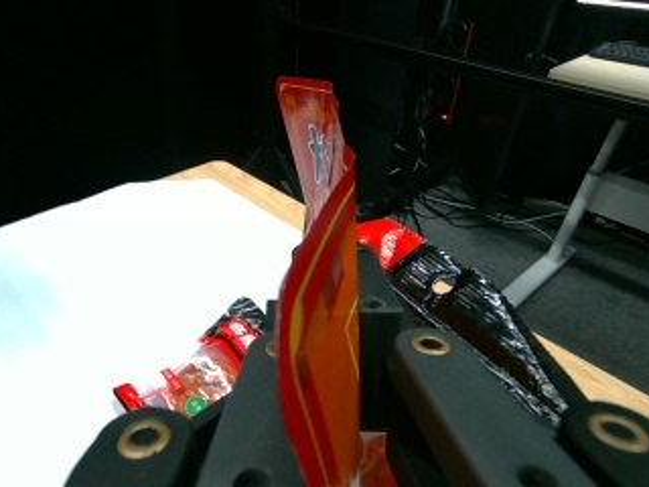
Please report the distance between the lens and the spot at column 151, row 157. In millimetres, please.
Approx. 1407 mm.

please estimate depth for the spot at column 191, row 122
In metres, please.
Approx. 1.48 m.

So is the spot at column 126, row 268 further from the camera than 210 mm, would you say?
Yes.

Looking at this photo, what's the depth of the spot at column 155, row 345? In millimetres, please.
Approx. 405 mm.

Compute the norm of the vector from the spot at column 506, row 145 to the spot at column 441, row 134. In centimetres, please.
Approx. 49 cm.

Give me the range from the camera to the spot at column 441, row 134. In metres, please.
Approx. 2.10 m.

